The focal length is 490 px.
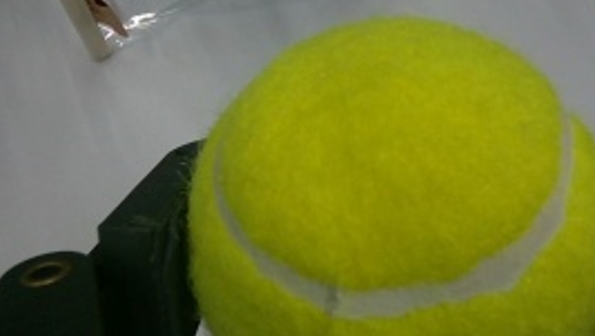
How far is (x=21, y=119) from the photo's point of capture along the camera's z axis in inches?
10.30

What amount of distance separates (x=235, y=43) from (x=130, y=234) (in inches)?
9.11

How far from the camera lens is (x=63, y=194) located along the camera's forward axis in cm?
25.1

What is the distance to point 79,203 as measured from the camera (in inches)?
9.88

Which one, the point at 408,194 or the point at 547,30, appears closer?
the point at 408,194

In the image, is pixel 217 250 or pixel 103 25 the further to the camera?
pixel 103 25

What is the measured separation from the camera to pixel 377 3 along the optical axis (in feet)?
0.993

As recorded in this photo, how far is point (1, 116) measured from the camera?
0.856ft

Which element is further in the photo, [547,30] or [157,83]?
[547,30]

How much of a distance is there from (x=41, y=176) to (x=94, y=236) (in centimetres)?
4.2

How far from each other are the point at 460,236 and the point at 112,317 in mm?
51

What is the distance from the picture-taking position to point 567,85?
0.296 m

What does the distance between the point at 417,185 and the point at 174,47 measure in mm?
248

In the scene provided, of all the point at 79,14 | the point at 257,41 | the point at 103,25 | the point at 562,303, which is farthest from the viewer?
the point at 257,41

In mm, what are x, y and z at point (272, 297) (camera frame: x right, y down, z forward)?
(-3, 16, 63)

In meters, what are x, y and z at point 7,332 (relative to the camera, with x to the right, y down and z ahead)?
(-0.032, 0.018, 0.058)

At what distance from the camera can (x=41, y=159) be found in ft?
0.840

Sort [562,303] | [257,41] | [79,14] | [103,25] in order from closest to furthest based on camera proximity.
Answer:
[562,303]
[79,14]
[103,25]
[257,41]

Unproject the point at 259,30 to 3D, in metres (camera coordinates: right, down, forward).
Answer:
(-0.022, -0.083, 0.289)

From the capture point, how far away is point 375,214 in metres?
0.060

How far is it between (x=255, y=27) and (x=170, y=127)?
79mm

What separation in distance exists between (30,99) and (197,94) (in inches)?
3.35

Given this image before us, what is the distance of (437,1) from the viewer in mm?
308
